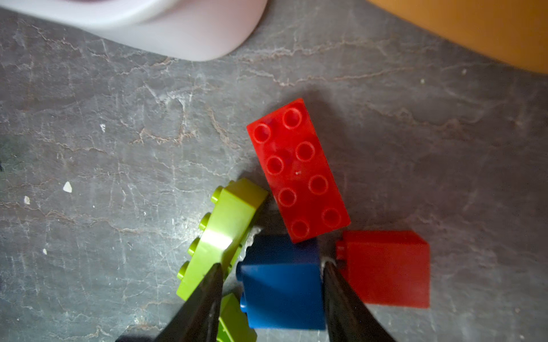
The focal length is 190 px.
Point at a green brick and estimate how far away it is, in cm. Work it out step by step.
Position in the image: (238, 200)
Edges: (202, 233), (239, 251)
Apparent span = √((239 − 202)² + (251 − 233)²) = 41 px
Real span ≈ 2.0 cm
Distance = focal length × real span ÷ apparent span = 190 × 2.0 ÷ 41 = 9.3 cm
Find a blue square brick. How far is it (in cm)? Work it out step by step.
Position in the image: (278, 270)
Edges: (243, 283), (321, 282)
Apparent span = √((321 − 243)² + (283 − 282)²) = 78 px
Real span ≈ 3.7 cm
Distance = focal length × real span ÷ apparent span = 190 × 3.7 ÷ 78 = 9.0 cm
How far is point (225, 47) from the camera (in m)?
0.102
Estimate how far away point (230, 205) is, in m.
0.093
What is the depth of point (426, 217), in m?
0.105
